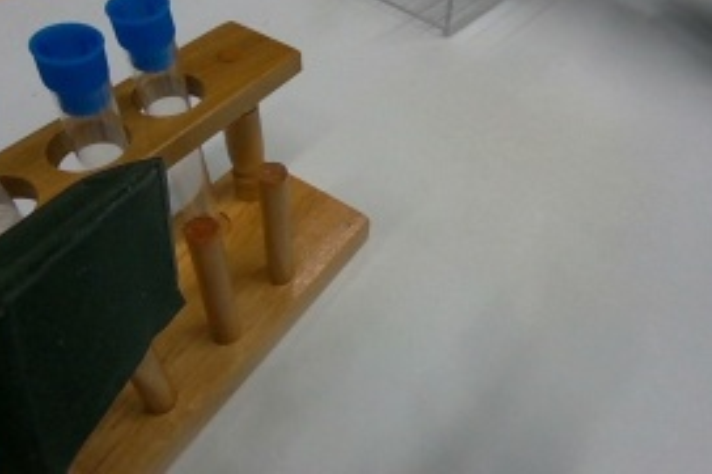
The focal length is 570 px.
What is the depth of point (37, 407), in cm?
5.9
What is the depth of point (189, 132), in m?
0.173
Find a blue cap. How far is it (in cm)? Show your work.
Pixel: (140, 9)
Edge pixels: (119, 41), (171, 17)
Span in the image = √((171 − 119)² + (41 − 17)²) = 57 px
Real span ≈ 1.5 cm
Depth = focal length × real span / span in the image = 570 × 1.5 / 57 = 15.0 cm
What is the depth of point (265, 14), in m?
0.383
